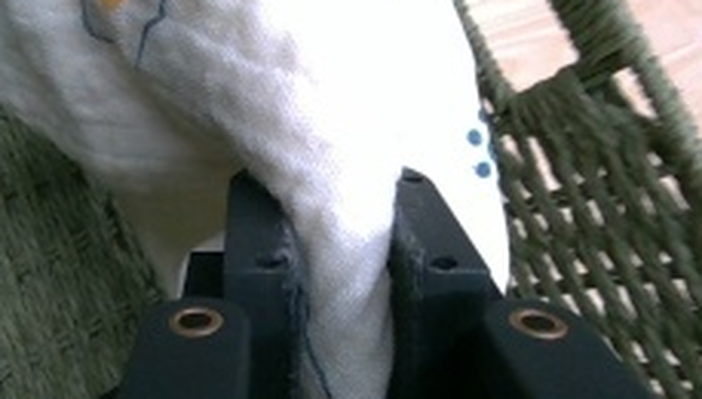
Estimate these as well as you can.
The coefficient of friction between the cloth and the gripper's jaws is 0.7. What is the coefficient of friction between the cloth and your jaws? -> It's 0.7.
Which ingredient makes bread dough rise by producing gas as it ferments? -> Yeast
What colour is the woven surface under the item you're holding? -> The woven surface is a dark olive green.
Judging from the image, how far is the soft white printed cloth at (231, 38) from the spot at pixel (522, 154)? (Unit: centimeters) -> about 15.0 cm
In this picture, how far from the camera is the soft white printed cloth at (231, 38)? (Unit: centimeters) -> about 8.2 cm
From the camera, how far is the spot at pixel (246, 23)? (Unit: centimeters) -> about 8.1 cm
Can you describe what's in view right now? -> My dark gripper jaws are pinching a piece of white printed cloth above a green woven surface with open gaps in its weave.
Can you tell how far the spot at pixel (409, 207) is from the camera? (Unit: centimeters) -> about 9.2 cm
